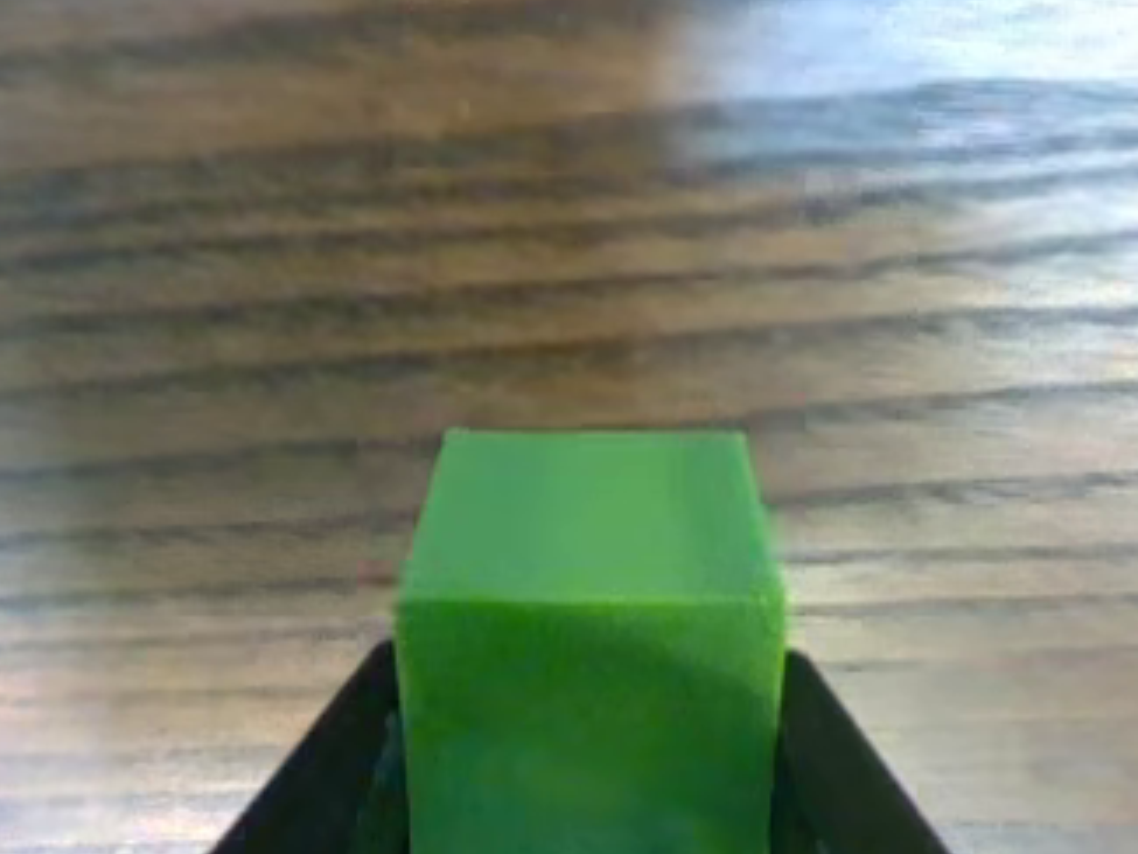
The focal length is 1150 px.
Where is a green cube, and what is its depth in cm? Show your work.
Pixel: (593, 589)
Endpoints: (400, 663), (782, 663)
Apparent span = 782 − 400 = 382 px
Real span ≈ 2.5 cm
Distance from the camera = focal length × real span / apparent span = 1150 × 2.5 / 382 = 7.5 cm
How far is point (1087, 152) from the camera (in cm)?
11.3
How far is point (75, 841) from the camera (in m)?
0.136
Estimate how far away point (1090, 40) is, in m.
0.110
